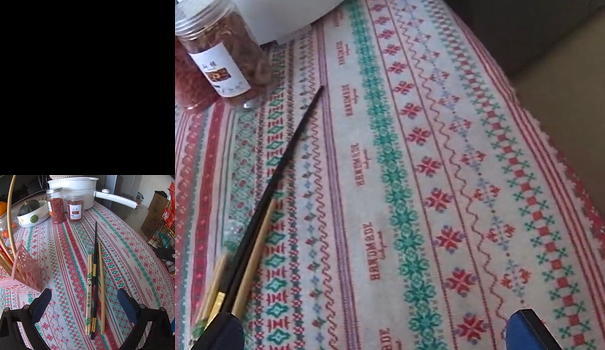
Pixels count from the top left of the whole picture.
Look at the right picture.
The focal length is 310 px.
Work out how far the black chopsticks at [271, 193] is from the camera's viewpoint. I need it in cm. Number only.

27.2

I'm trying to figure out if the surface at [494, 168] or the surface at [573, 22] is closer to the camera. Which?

surface at [494, 168]

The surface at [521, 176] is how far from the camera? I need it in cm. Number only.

23.4

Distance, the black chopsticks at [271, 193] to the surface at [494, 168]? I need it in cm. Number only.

16.6

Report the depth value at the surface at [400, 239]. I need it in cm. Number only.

23.0

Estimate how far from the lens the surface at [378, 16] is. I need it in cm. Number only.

38.3

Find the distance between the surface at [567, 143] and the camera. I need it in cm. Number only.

61.6

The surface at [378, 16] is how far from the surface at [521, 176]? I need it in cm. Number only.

25.2

